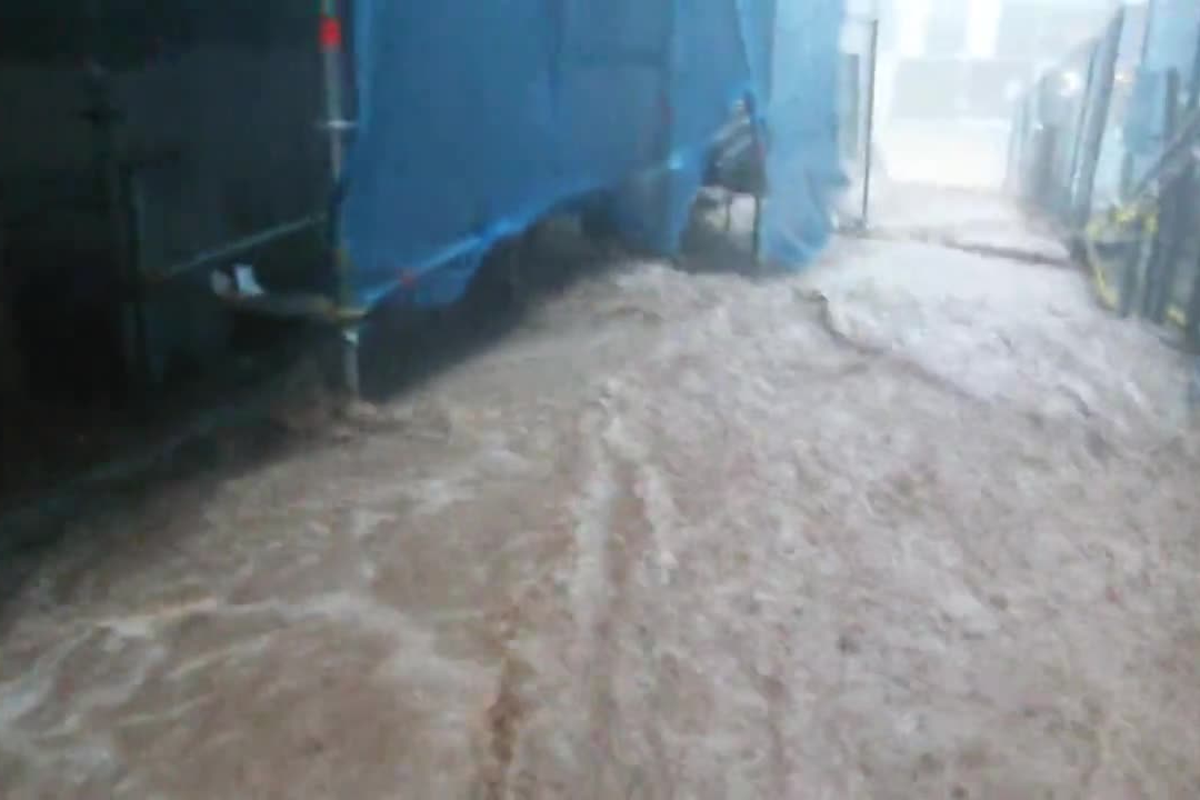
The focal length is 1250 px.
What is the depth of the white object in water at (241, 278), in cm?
456.2
